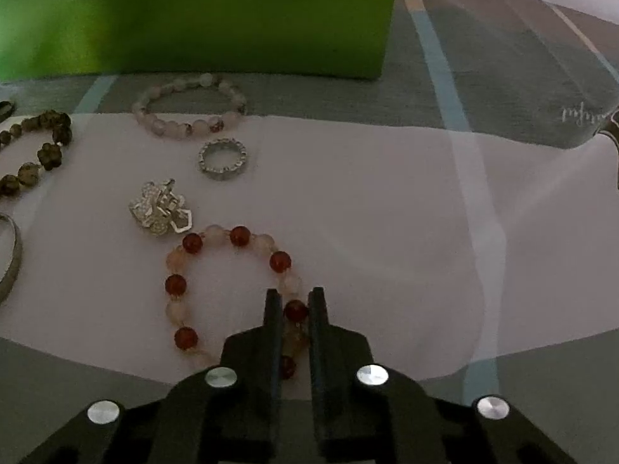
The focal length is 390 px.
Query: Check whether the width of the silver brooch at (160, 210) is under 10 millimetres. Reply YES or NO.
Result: NO.
